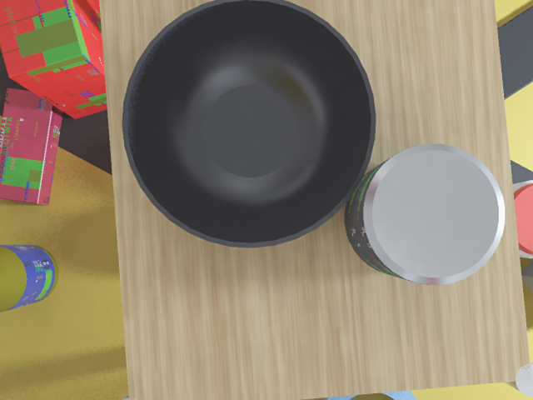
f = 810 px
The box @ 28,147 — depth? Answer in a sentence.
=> I'd estimate 82.3 cm.
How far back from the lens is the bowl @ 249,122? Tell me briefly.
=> About 52.8 cm.
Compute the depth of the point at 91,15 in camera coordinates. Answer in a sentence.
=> The depth is 76.5 cm.
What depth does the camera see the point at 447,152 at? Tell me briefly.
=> About 42.1 cm from the camera.
